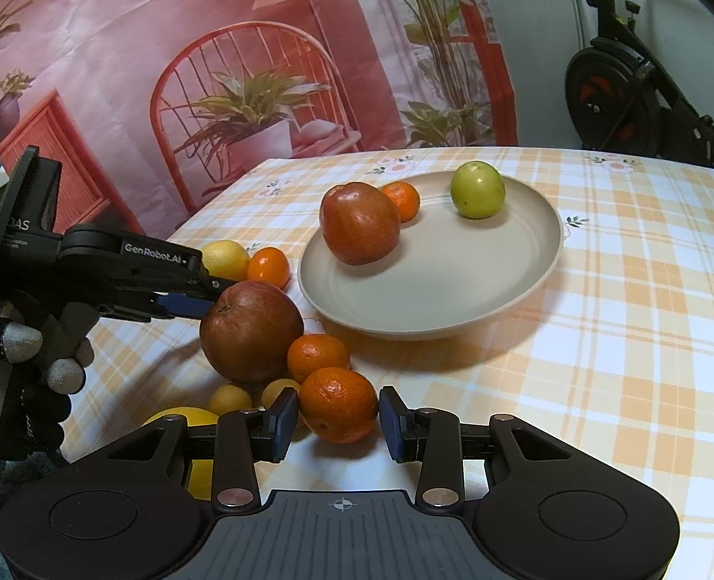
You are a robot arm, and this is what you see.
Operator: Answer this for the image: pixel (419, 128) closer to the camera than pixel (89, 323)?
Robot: No.
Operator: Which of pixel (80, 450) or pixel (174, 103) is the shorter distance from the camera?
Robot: Closer: pixel (80, 450)
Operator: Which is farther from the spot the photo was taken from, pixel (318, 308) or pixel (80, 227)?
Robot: Pixel (318, 308) is the more distant one.
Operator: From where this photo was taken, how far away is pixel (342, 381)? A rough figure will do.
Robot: Around 13cm.
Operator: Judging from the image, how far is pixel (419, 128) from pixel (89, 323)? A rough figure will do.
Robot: Roughly 83cm.
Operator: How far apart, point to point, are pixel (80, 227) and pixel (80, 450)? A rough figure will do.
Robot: I'd say 23cm.
